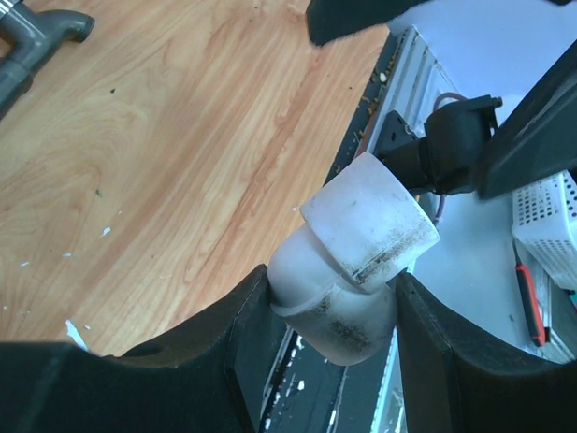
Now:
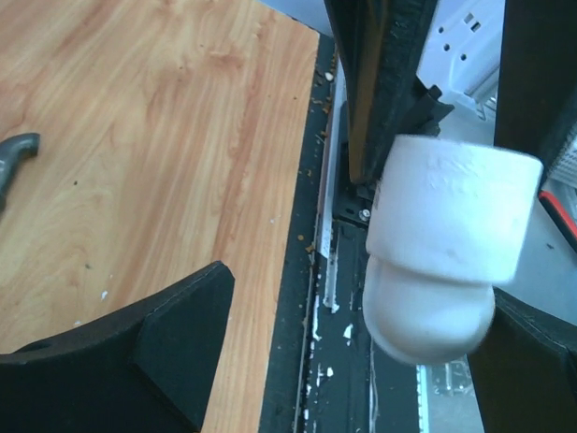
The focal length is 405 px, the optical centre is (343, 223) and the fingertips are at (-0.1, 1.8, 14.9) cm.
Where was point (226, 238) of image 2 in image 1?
[247, 211]
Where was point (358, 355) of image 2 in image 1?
[331, 376]
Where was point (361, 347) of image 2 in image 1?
[335, 368]
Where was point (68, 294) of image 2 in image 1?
[68, 217]
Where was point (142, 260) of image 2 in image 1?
[157, 206]
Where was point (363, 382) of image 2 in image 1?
[327, 405]
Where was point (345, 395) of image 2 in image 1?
[308, 413]
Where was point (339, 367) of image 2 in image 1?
[311, 383]
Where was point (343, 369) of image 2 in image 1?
[313, 386]
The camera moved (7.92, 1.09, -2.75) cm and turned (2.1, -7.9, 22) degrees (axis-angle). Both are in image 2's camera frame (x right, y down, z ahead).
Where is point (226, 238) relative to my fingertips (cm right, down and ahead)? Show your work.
Match in image 1: (247, 211)
Lens distortion: small
Without the rotation = (247, 211) rotated by (-2.1, 7.9, -22) degrees = (308, 251)
Shift in x = 308 - 226 = 82 px
Pixels from centre = 308 - 343 = -35 px
Depth = (focal length * move right - pixels from centre * move ahead) / shift = (405 * 7.92 - (-35) * (-2.75)) / 82 = (3207.6 - 96.25) / 82 = 3111.35 / 82 = 37.9 cm
Right of the camera = (x - centre x) * depth / focal length = (226 - 343) * 37.9 / 405 = -10.9 cm
Down from the camera = (y - centre y) * depth / focal length = (238 - 223) * 37.9 / 405 = 1.4 cm
Offset = (right, down, depth) - fingertips = (-10.9, 1.4, 37.9) - (-0.1, 1.8, 14.9) = (-10.8, -0.4, 23.0) cm
Between the fingers? no
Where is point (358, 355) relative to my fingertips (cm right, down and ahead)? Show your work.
Match in image 1: (331, 376)
Lens distortion: small
Without the rotation = (331, 376) rotated by (-2.1, 7.9, -22) degrees = (449, 378)
Shift in x = 449 - 358 = 91 px
Pixels from centre = 449 - 343 = 106 px
Depth = (focal length * move right - pixels from centre * move ahead) / shift = (405 * 7.92 - 106 * (-2.75)) / 91 = (3207.6 - (-291.5)) / 91 = 3499.1 / 91 = 38.5 cm
Right of the camera ≈ 1.4 cm
Down from the camera ≈ 12.7 cm
Offset = (right, down, depth) - fingertips = (1.4, 12.7, 38.5) - (-0.1, 1.8, 14.9) = (1.5, 10.9, 23.6) cm
Between the fingers? no
